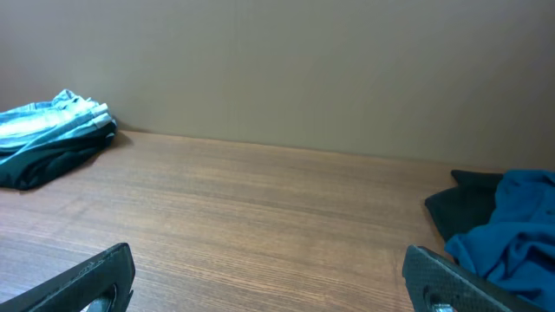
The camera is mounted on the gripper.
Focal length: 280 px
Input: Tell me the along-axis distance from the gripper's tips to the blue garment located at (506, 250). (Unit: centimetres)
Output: 14.0
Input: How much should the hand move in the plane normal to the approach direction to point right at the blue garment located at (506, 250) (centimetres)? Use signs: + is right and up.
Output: [22.7, -12.9]
